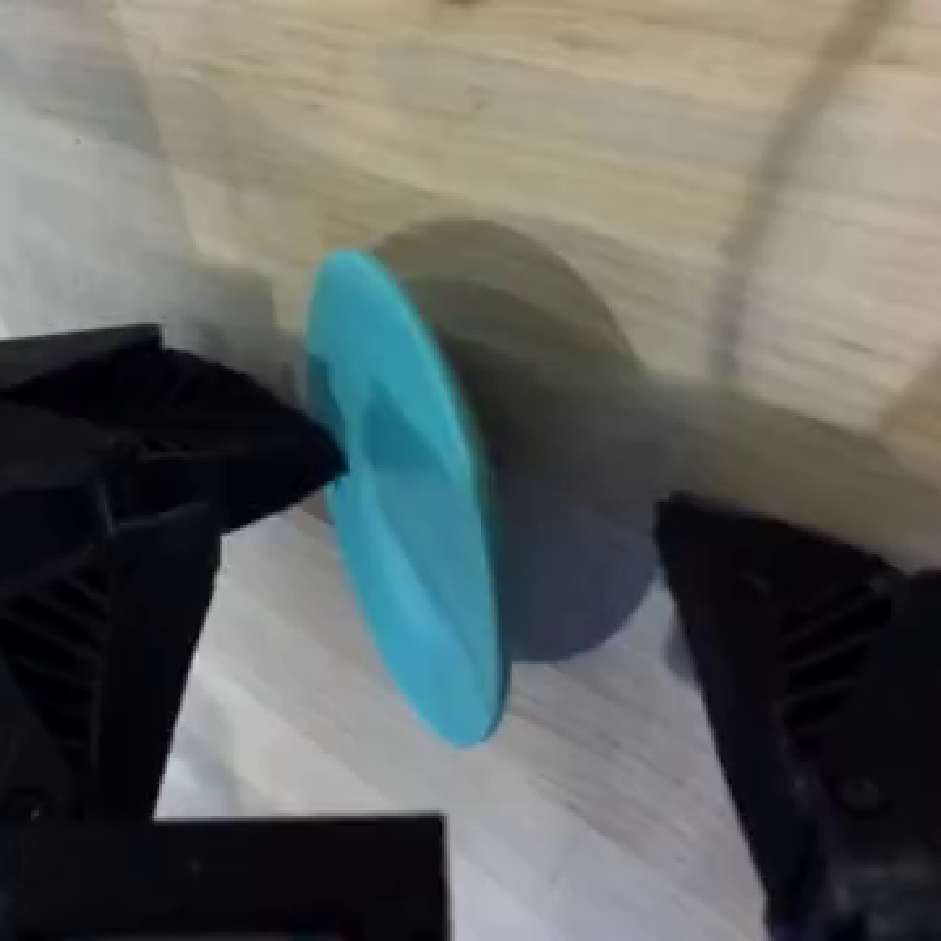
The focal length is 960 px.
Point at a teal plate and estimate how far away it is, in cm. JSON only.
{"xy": [409, 495], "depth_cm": 21.5}
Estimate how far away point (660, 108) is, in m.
0.18
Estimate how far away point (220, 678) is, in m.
0.36
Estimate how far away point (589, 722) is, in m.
0.24
